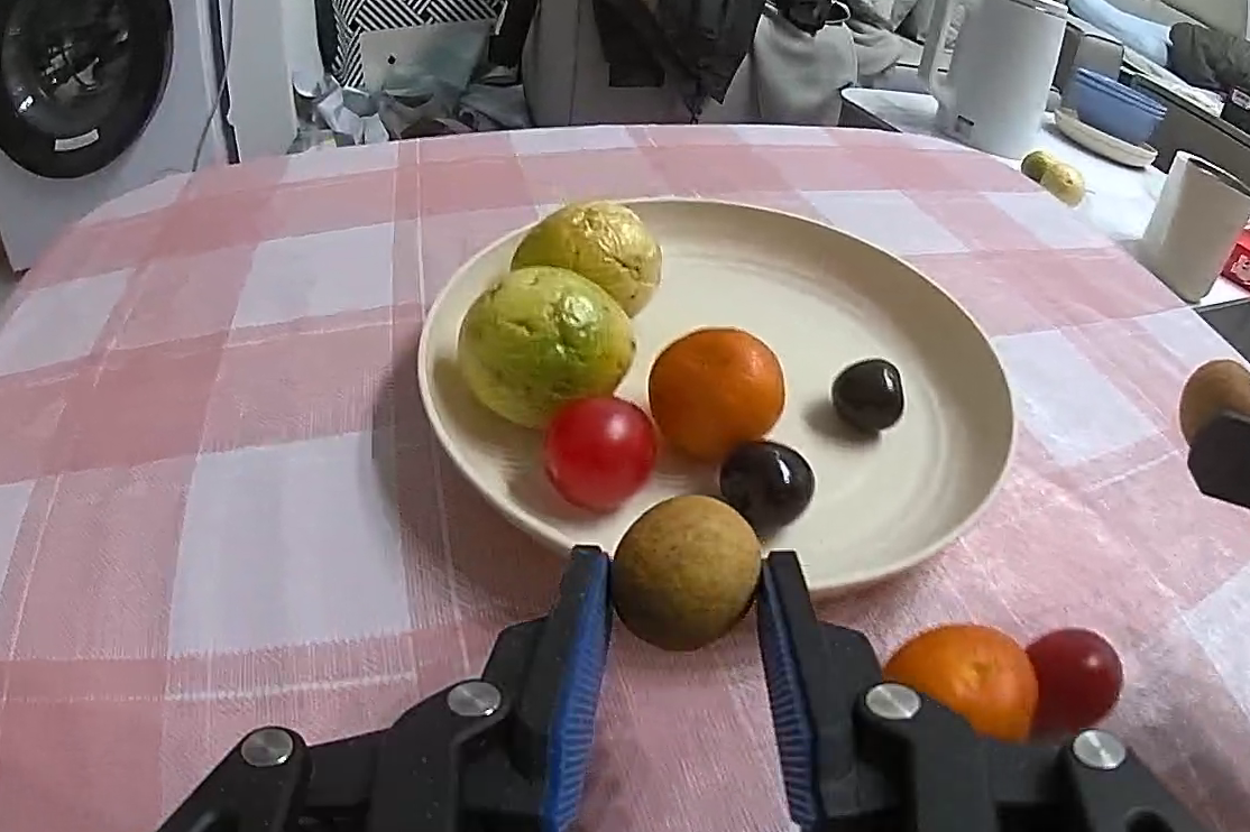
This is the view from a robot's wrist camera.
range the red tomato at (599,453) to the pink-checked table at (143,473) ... 16.1 centimeters
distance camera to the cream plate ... 25.5 centimeters
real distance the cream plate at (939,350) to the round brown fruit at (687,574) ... 18.0 centimeters
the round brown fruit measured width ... 2.8 centimeters
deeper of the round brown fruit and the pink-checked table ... the pink-checked table
